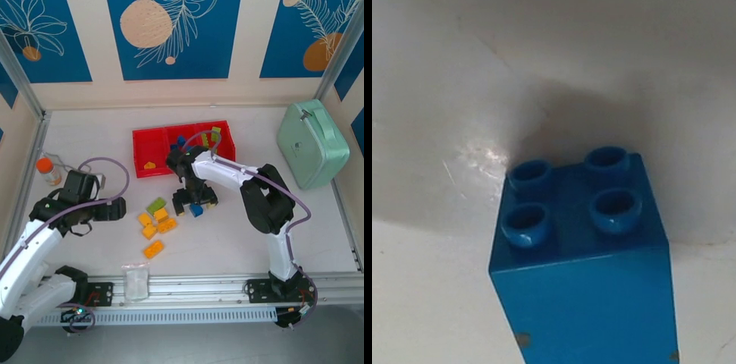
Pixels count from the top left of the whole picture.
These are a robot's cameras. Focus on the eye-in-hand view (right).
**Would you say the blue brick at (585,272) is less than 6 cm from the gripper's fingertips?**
yes

